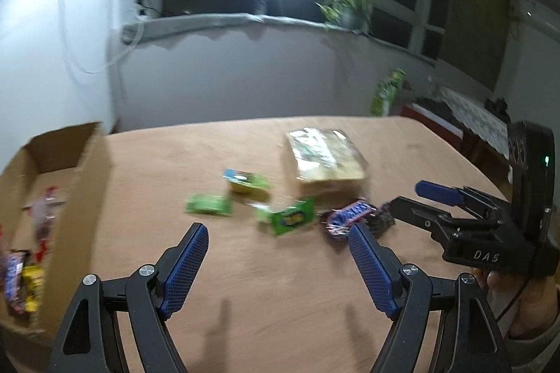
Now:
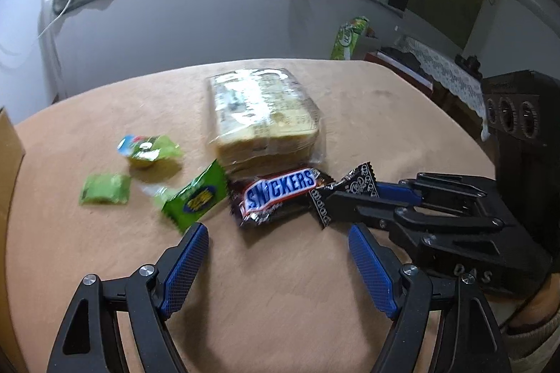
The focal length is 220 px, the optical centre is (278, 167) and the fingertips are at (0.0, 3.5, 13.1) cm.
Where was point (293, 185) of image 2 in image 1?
[358, 210]
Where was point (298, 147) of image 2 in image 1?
[352, 187]
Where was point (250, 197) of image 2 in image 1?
[332, 219]
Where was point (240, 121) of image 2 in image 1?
[314, 167]
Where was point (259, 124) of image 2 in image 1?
[328, 170]
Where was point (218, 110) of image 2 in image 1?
[296, 159]
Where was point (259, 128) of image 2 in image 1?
[327, 173]
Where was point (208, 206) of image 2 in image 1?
[301, 223]
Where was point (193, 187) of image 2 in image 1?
[289, 209]
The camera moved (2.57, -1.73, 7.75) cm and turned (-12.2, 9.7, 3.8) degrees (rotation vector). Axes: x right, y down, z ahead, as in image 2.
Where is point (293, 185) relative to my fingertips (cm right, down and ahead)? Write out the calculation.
Match in image 1: (358, 210)
Lens distortion: too large to triangulate
Depth by eye ~ 14.5 cm
Right of the camera = (x - centre x) * depth / focal length = (293 - 278) * 14.5 / 220 = 1.0 cm
Down from the camera = (y - centre y) * depth / focal length = (185 - 167) * 14.5 / 220 = 1.2 cm
Offset = (right, down, depth) - fingertips = (1.0, 1.2, 14.5) - (0.0, 3.5, 13.1) = (1.0, -2.3, 1.4) cm
If I closed now, would that point be between the fingertips? no
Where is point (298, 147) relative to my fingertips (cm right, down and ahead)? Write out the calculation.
Match in image 1: (352, 187)
Lens distortion: too large to triangulate
Depth by eye ~ 16.4 cm
Right of the camera = (x - centre x) * depth / focal length = (298 - 278) * 16.4 / 220 = 1.5 cm
Down from the camera = (y - centre y) * depth / focal length = (147 - 167) * 16.4 / 220 = -1.5 cm
Offset = (right, down, depth) - fingertips = (1.5, -1.5, 16.4) - (0.0, 3.5, 13.1) = (1.5, -5.0, 3.3) cm
If I closed now, would that point be between the fingertips? no
